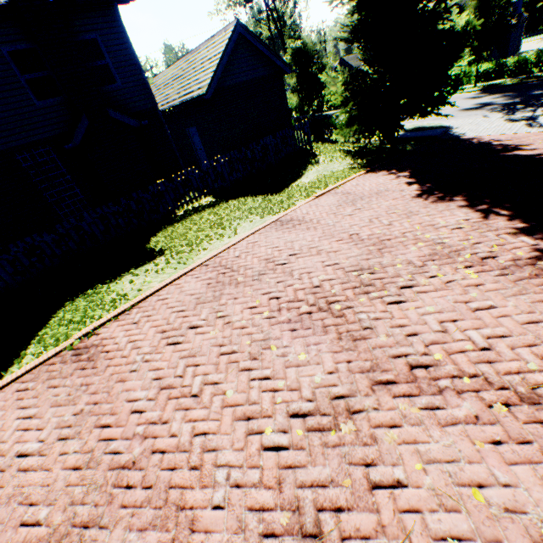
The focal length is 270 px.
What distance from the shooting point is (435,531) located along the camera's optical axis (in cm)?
208

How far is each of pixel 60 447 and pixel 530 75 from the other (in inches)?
1291

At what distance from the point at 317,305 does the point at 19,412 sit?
16.2 feet

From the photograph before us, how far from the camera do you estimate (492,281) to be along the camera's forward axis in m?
4.06

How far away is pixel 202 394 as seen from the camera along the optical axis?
3621 millimetres

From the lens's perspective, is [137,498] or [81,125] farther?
[81,125]

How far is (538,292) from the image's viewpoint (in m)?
3.70

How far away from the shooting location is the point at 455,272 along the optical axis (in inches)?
173

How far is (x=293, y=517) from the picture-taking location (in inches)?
93.0

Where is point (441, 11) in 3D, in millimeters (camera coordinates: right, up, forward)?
(6956, 10633, 11102)

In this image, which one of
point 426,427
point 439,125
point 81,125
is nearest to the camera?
point 426,427

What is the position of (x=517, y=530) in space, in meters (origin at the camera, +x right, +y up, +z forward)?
(1.80, -1.90, 1.99)

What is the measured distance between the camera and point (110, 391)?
4.07m

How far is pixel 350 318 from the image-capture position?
4090mm

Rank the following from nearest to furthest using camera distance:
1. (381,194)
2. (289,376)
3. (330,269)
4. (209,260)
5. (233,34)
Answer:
(289,376) → (330,269) → (209,260) → (381,194) → (233,34)

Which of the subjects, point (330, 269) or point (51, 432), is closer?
point (51, 432)

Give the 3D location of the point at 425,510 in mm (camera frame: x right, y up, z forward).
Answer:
(1244, -1929, 2193)

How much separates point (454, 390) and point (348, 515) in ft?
5.36

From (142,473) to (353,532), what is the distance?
2226 mm

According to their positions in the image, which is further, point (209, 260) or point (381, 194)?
point (381, 194)

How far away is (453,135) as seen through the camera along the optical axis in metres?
14.0

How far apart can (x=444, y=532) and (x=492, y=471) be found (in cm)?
66

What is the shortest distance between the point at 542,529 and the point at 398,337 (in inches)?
76.6
